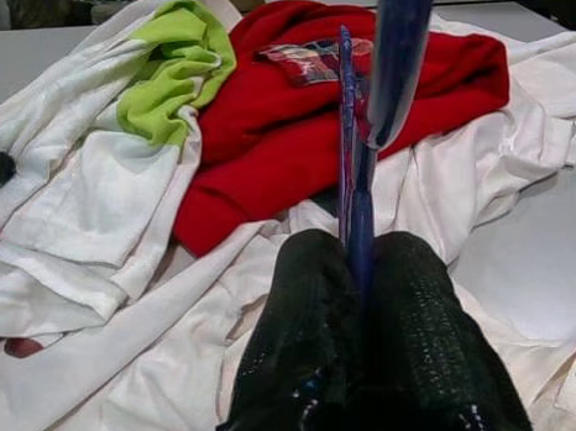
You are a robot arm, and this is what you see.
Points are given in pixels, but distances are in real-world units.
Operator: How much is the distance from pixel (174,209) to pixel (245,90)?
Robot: 0.106 m.
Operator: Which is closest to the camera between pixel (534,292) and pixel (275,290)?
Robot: Pixel (275,290).
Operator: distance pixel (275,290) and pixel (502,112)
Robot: 0.366 m.
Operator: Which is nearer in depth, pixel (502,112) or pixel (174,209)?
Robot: Pixel (174,209).
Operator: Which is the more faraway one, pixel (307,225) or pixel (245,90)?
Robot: Pixel (245,90).
